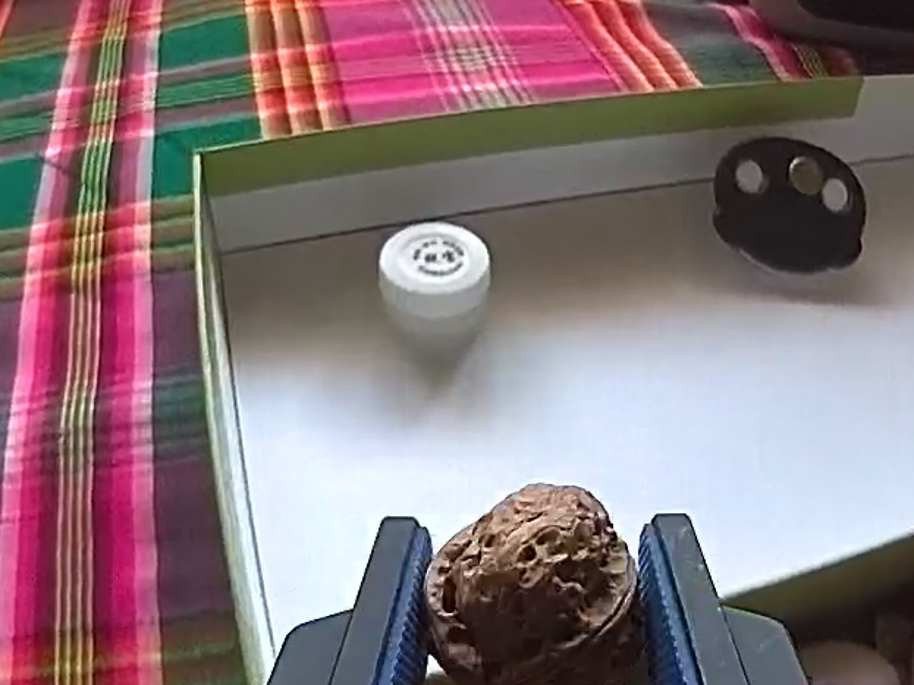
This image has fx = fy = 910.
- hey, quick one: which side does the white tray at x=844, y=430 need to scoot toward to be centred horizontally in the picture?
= left
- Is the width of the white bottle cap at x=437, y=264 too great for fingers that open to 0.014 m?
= yes
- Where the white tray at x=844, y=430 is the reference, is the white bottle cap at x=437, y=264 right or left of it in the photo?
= left
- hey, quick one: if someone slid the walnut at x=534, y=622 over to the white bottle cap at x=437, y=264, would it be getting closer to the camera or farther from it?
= farther
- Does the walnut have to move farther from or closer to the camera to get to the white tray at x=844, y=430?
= farther
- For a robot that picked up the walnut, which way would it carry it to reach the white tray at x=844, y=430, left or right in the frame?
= right
